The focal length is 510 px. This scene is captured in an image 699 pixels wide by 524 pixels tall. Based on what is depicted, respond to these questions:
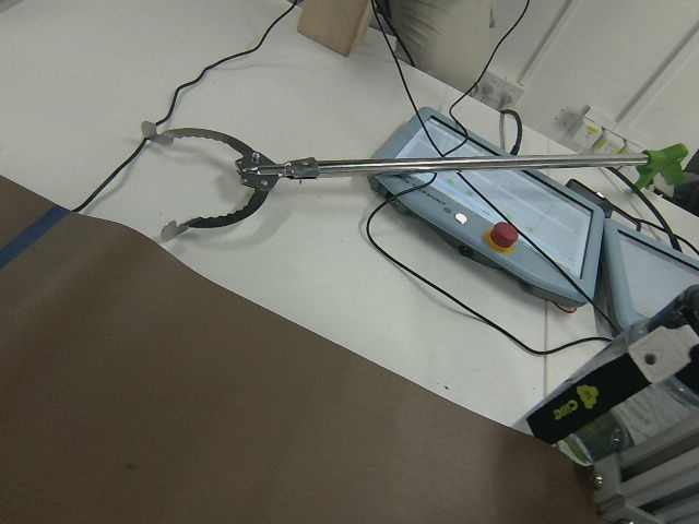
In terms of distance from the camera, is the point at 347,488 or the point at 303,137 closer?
the point at 347,488

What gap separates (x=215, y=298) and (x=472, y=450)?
18.0 centimetres

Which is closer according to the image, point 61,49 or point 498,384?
point 498,384

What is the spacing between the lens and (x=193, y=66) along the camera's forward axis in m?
0.652

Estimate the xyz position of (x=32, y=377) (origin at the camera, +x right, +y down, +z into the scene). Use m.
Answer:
(-0.154, 0.054, 0.245)

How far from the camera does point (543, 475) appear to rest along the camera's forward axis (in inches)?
12.15

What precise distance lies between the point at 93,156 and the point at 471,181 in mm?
431

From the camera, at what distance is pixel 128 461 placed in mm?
237

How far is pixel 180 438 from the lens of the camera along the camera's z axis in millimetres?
251

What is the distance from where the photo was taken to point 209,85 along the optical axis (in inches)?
25.10

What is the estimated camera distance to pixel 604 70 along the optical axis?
192.1cm

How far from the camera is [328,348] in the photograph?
0.316 metres

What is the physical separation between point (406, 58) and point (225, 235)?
60.1cm

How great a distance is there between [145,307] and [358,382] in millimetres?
132

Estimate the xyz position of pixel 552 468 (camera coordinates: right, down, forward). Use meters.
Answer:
(0.125, 0.126, 0.313)

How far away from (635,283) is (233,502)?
0.576 meters

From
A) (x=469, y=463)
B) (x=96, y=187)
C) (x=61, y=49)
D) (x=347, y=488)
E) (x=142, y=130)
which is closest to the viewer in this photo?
(x=347, y=488)

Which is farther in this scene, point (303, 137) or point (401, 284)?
point (303, 137)

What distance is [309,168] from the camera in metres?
0.536

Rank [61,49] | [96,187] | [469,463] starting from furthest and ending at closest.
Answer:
[61,49]
[96,187]
[469,463]

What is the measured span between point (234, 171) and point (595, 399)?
0.410 m

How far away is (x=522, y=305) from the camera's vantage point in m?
0.576

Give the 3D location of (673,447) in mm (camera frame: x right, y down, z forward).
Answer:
(171, 96, 267)
